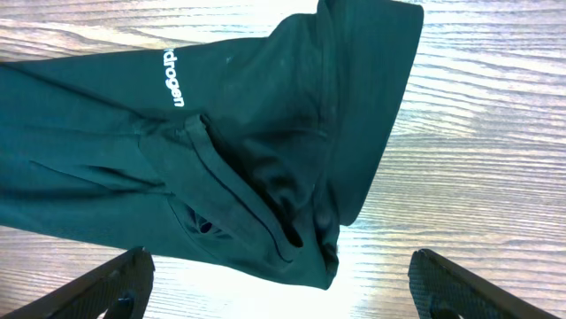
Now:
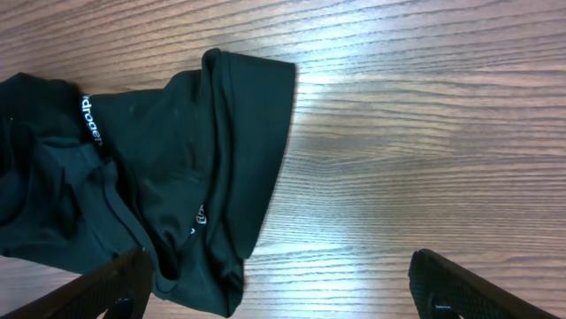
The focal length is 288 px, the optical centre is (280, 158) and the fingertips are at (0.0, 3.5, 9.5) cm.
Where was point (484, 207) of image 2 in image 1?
[493, 190]
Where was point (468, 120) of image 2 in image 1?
[492, 103]
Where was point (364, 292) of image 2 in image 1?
[367, 267]
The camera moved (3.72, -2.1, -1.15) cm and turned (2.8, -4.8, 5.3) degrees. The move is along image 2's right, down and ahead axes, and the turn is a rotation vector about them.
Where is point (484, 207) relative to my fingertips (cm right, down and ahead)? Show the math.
Same point in image 1: (493, 190)
Lens distortion: small
Corrected for the turn = (493, 190) rotated by (-2.8, 4.8, -5.3) degrees = (537, 185)
Parallax in x = 537 − 484 = 53 px
Pixels from centre = 537 − 280 = 257 px
Depth = (focal length × move right − pixels from centre × move ahead) ÷ parallax = (288 × 3.72 − 257 × (-1.15)) ÷ 53 = (1071.36 − (-295.55)) ÷ 53 = 1366.91 ÷ 53 = 25.8 cm
Right of the camera ≈ 18.5 cm
Down from the camera ≈ 4.5 cm
Offset = (right, down, depth) − fingertips = (18.5, 4.5, 25.8) − (0.0, 3.5, 9.5) = (18.5, 1.0, 16.3) cm
Between the fingers? no
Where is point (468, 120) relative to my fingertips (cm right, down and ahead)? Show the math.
Same point in image 1: (492, 103)
Lens distortion: small
Corrected for the turn = (492, 103) rotated by (-2.8, 4.8, -5.3) degrees = (523, 93)
Parallax in x = 523 − 468 = 55 px
Pixels from centre = 523 − 280 = 243 px
Depth = (focal length × move right − pixels from centre × move ahead) ÷ parallax = (288 × 3.72 − 243 × (-1.15)) ÷ 55 = (1071.36 − (-279.45)) ÷ 55 = 1350.81 ÷ 55 = 24.6 cm
Right of the camera ≈ 16.3 cm
Down from the camera ≈ -3.2 cm
Offset = (right, down, depth) − fingertips = (16.3, -3.2, 24.6) − (0.0, 3.5, 9.5) = (16.3, -6.7, 15.1) cm
Between the fingers? no
